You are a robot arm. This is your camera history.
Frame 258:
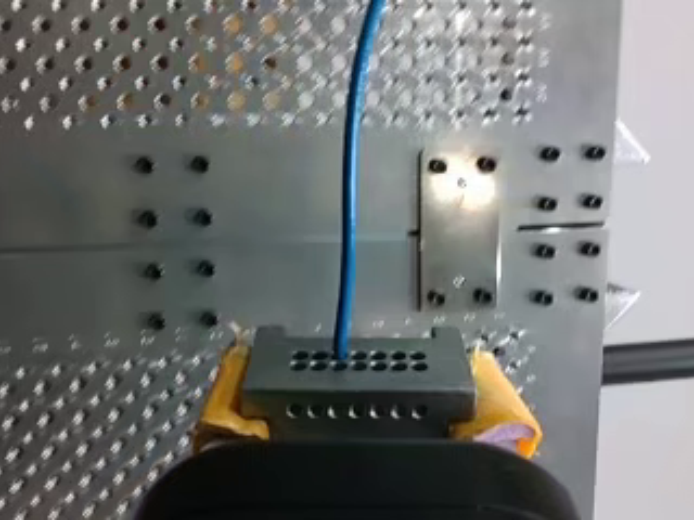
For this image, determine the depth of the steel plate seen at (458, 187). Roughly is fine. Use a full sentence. The steel plate seen at (458, 187) sits 16 in from the camera.
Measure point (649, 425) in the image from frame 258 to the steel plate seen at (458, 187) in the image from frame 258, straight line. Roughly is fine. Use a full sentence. The steel plate seen at (458, 187) in the image from frame 258 lies at a distance from point (649, 425) in the image from frame 258 of about 10 in.
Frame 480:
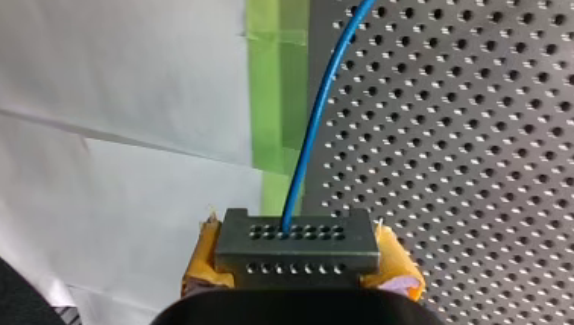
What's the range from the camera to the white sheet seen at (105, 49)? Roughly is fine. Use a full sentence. The camera sees the white sheet seen at (105, 49) at a depth of 16 in.
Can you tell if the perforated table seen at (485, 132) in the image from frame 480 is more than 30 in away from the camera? no
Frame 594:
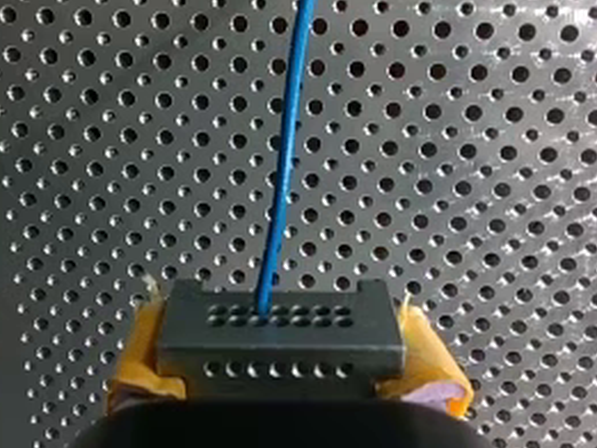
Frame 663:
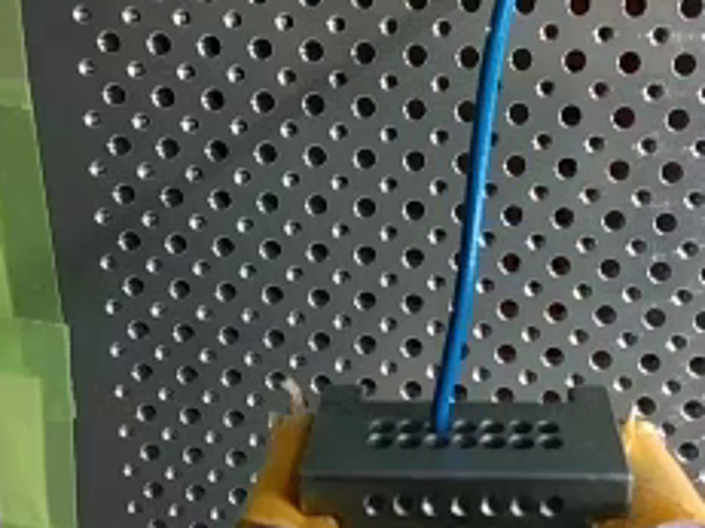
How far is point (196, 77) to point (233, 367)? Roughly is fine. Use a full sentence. distance from point (196, 77) to point (233, 367) is roughly 5 in
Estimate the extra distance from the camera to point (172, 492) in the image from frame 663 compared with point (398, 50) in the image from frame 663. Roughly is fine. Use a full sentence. With point (398, 50) in the image from frame 663 set to zero depth, point (172, 492) in the image from frame 663 sits at 3 in.
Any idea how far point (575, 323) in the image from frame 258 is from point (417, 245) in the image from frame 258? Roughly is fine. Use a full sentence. From point (575, 323) in the image from frame 258 to point (417, 245) in the image from frame 258 it is 5 in.
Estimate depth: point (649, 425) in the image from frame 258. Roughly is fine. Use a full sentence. In camera coordinates, point (649, 425) in the image from frame 258 has a depth of 19 in.
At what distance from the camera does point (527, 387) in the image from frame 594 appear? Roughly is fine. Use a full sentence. The distance from the camera to point (527, 387) in the image from frame 594 is 16 in.
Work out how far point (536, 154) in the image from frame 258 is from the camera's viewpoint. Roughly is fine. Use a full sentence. The picture puts point (536, 154) in the image from frame 258 at a depth of 16 in.
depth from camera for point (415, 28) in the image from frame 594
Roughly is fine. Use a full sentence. Along the camera's viewing axis, point (415, 28) in the image from frame 594 is 13 in out.
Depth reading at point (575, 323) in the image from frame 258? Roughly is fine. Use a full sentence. The depth of point (575, 323) in the image from frame 258 is 17 in.
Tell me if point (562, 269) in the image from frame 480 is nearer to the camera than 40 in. yes
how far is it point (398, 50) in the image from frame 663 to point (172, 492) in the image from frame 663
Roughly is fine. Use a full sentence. Between point (398, 50) in the image from frame 663 and point (172, 492) in the image from frame 663, the distance is 9 in.
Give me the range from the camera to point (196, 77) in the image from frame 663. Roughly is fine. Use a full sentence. The range from the camera to point (196, 77) in the image from frame 663 is 15 in.
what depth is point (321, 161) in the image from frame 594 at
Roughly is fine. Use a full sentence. Point (321, 161) in the image from frame 594 is at a depth of 14 in.
